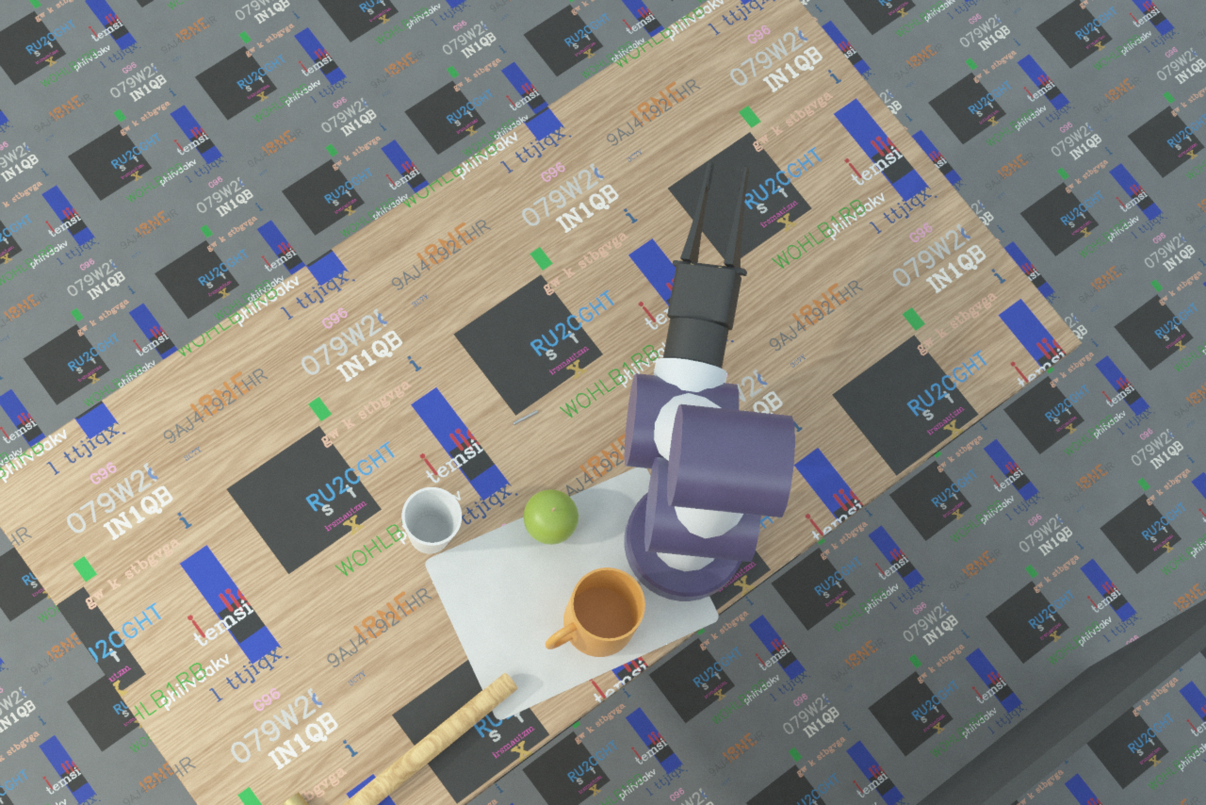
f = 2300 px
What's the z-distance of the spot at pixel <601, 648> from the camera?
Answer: roughly 2.68 m
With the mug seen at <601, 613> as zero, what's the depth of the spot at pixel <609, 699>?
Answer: roughly 0.73 m
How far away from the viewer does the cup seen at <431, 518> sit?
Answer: roughly 2.75 m
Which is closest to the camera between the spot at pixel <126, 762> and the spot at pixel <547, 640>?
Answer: the spot at pixel <547, 640>
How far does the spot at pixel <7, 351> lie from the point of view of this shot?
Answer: roughly 3.53 m
